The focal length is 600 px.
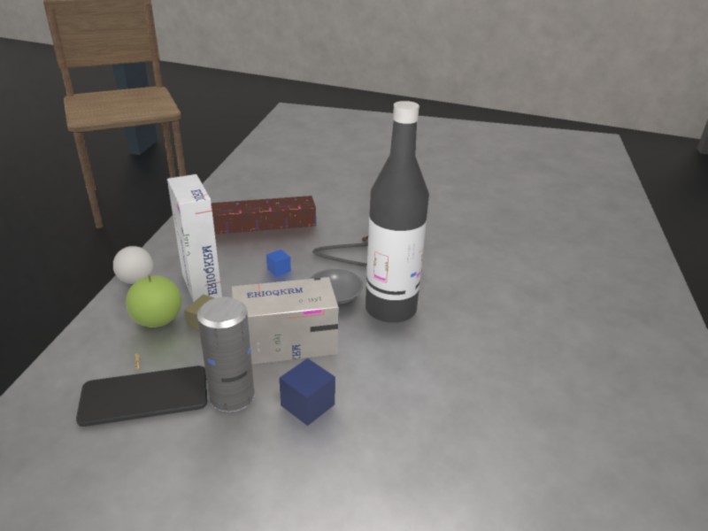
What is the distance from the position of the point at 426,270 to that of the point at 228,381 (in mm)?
406

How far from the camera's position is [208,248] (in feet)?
2.746

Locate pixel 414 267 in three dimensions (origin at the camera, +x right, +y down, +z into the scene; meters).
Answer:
(0.082, 0.003, 0.810)

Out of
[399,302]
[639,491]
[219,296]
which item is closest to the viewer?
[639,491]

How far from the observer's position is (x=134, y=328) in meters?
0.826

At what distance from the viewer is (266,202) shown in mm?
1063

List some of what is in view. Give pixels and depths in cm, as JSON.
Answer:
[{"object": "can", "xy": [227, 353], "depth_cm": 65.1}, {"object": "ball", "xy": [133, 265], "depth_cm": 87.7}, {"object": "bottle", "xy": [397, 225], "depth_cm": 76.4}, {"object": "phone", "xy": [142, 396], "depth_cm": 71.1}]

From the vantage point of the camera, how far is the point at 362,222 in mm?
1089

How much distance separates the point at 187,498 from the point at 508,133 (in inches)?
46.15

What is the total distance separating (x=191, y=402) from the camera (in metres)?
0.705

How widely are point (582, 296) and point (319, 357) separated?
0.420m

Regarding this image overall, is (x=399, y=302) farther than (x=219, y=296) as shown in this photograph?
No

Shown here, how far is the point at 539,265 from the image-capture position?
0.986 metres

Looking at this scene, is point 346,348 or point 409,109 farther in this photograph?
point 346,348

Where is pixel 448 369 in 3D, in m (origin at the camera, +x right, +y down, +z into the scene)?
(0.121, 0.134, 0.775)

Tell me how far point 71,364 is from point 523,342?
0.595m

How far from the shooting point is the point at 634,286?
37.11 inches

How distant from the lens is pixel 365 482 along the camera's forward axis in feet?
2.064
